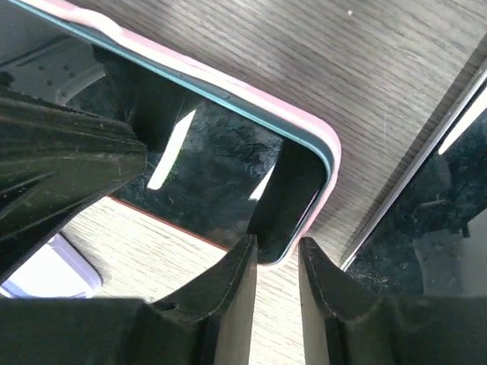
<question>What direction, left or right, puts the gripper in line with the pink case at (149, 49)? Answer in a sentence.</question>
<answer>To reach the pink case at (149, 49), the hand has to go left.</answer>
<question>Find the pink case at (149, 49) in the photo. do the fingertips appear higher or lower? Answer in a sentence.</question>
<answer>The fingertips are lower in the photo.</answer>
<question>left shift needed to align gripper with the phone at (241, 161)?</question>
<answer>Yes</answer>
